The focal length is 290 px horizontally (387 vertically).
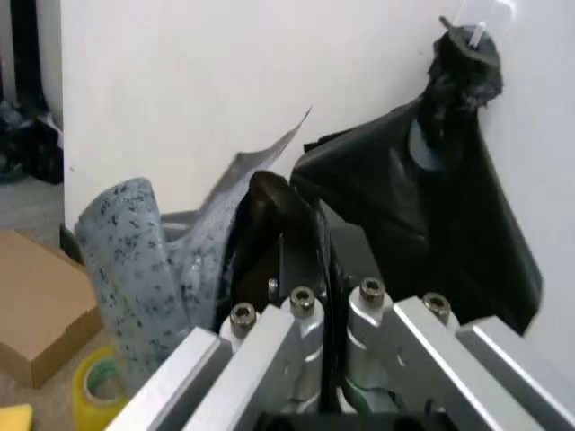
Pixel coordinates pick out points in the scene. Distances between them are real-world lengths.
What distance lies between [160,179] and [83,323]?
28.2 cm

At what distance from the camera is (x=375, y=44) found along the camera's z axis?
365 mm

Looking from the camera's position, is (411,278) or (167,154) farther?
(167,154)

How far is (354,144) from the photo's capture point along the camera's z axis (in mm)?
367

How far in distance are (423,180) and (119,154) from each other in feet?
1.944

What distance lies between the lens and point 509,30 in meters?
0.305

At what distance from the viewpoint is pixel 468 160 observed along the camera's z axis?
1.053 ft

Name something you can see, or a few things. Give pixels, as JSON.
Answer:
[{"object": "bag", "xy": [162, 260]}]

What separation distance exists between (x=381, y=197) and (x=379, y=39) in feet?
0.480

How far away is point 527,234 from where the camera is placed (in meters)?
0.328

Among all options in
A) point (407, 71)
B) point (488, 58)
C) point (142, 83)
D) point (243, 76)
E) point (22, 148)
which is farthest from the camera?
point (22, 148)

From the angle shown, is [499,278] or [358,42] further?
[358,42]

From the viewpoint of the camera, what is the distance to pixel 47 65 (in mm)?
951

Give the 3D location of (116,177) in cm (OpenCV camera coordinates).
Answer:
(-37.1, -6.5, 64.0)

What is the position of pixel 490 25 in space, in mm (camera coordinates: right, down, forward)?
(220, -154, 311)

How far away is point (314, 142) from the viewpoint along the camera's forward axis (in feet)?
1.390

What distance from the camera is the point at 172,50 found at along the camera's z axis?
19.97 inches

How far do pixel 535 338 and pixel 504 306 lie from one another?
7.9 centimetres
